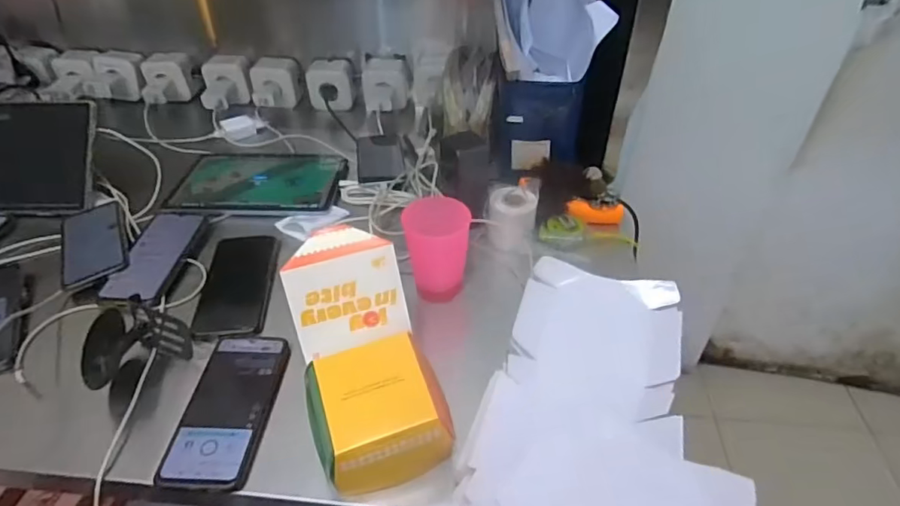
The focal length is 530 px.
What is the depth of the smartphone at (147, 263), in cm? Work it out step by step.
Edges: (99, 297), (207, 218)
Actual size across the view ≈ 17.8 cm
Size in the image = √((207 − 99)² + (297 − 218)²) = 134 px
Depth = focal length × actual size ÷ size in the image = 530 × 17.8 ÷ 134 = 70.4 cm
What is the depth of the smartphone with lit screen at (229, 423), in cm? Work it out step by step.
Edges: (252, 336), (197, 489)
Actual size across the view ≈ 16.2 cm
Size in the image = √((252 − 197)² + (489 − 336)²) = 163 px
Depth = focal length × actual size ÷ size in the image = 530 × 16.2 ÷ 163 = 52.7 cm
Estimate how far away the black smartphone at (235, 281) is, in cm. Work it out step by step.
Edges: (248, 236), (224, 336)
Actual size across the view ≈ 13.2 cm
Size in the image = √((248 − 224)² + (336 − 236)²) = 103 px
Depth = focal length × actual size ÷ size in the image = 530 × 13.2 ÷ 103 = 67.9 cm
